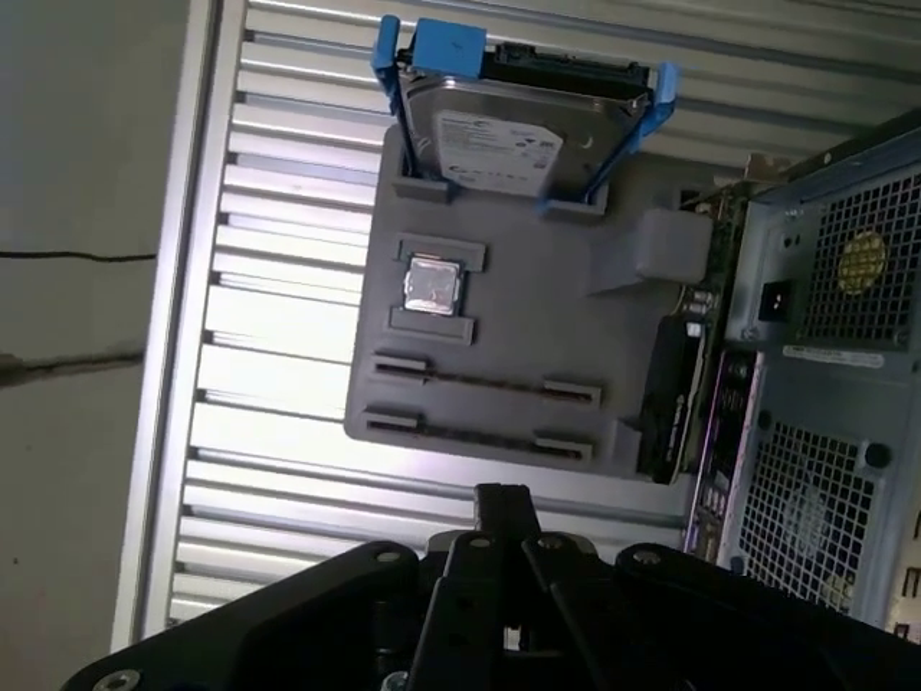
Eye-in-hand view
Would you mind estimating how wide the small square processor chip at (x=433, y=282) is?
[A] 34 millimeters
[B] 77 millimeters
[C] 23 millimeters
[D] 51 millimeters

A

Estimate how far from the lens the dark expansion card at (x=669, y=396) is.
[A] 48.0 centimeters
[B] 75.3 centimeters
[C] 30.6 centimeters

C

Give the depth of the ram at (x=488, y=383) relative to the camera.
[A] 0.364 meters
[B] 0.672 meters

A

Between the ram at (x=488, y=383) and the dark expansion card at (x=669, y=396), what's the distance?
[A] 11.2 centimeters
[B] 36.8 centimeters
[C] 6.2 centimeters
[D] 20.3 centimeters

A

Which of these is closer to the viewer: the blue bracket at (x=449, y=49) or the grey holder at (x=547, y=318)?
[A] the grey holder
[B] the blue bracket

B

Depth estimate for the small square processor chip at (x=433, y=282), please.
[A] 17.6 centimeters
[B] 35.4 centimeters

B

